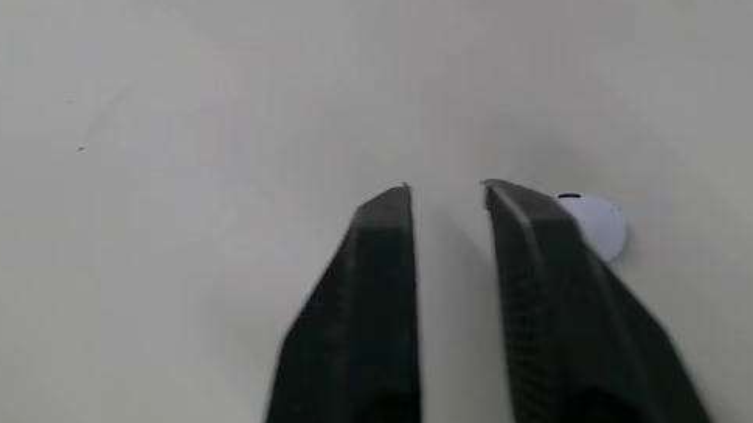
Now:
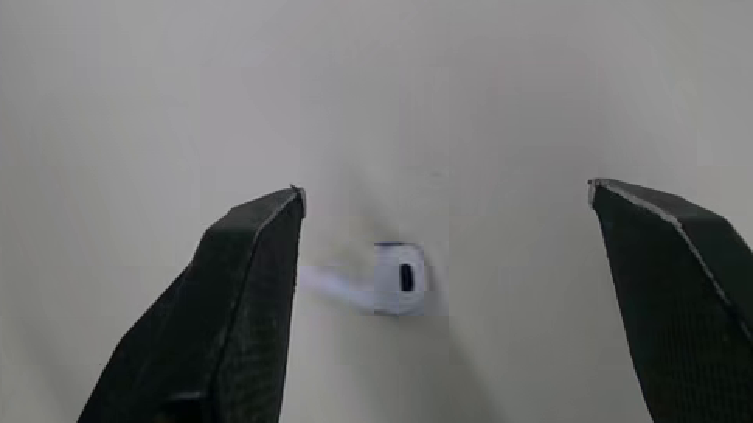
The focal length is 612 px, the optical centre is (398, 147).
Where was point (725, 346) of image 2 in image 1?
on the gripper
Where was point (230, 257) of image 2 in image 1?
on the gripper
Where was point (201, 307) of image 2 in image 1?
on the gripper
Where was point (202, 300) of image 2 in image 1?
on the gripper
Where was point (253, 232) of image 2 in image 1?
on the gripper
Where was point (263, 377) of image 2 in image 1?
on the gripper
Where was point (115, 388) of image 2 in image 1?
on the gripper
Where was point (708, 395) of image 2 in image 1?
on the gripper
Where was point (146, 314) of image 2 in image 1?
on the gripper
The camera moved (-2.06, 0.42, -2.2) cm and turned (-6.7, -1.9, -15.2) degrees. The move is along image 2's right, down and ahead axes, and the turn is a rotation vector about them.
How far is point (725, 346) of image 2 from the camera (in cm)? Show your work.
In image 1: it moves with the camera, so can't triangulate
Depth by eye ≈ 6.4 cm
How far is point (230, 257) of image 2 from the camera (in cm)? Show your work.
In image 1: it moves with the camera, so can't triangulate
Depth by eye ≈ 7.2 cm
